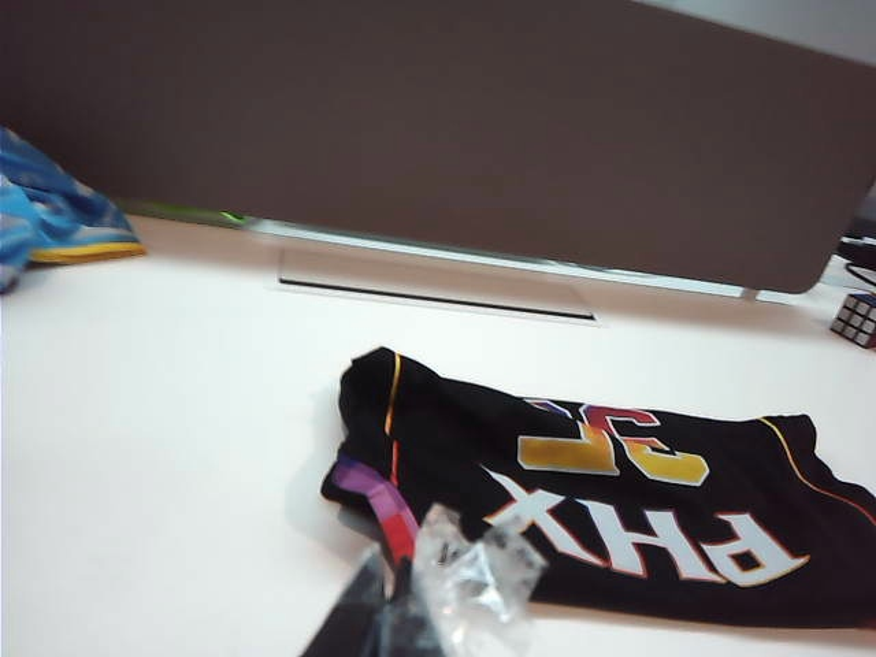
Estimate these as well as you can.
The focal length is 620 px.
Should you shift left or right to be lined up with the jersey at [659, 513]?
Right.
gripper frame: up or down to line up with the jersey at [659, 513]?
Down.
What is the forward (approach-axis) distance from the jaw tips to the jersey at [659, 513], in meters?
0.265 m.
